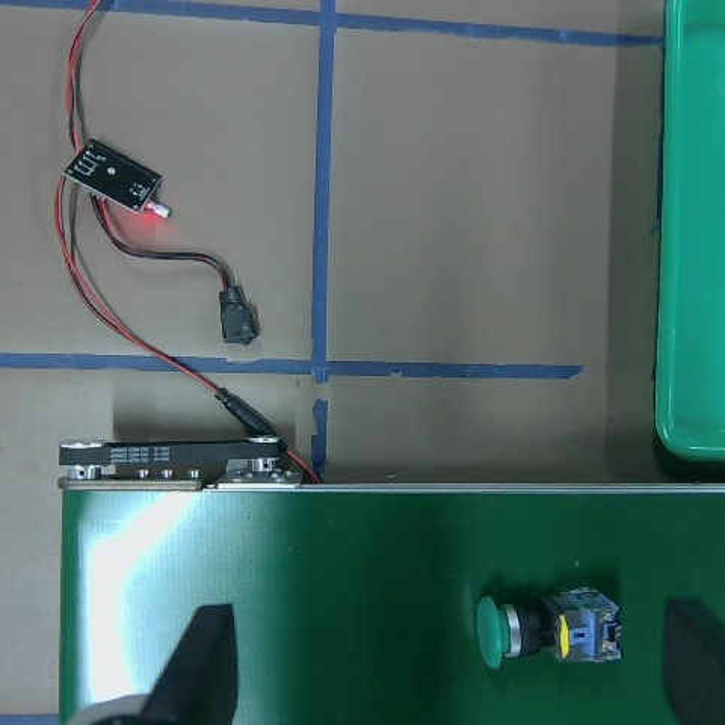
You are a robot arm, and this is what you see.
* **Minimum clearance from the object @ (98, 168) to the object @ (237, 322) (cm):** 7.2
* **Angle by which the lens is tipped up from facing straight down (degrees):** 3
